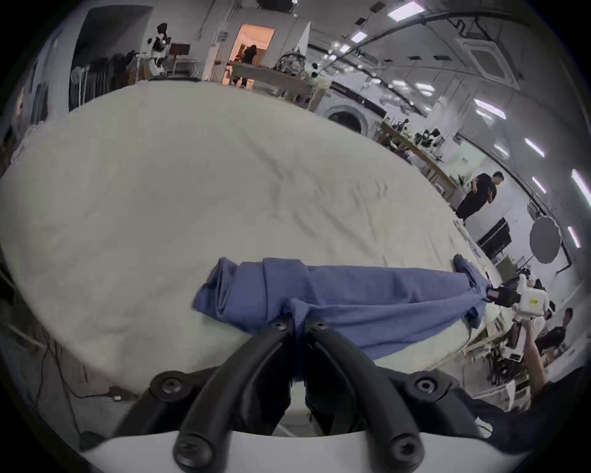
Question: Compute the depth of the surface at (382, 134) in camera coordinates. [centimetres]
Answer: Roughly 143 centimetres

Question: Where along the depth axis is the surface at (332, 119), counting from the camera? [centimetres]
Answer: Roughly 133 centimetres

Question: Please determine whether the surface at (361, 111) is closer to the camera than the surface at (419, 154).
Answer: Yes

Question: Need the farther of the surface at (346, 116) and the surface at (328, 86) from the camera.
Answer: The surface at (346, 116)

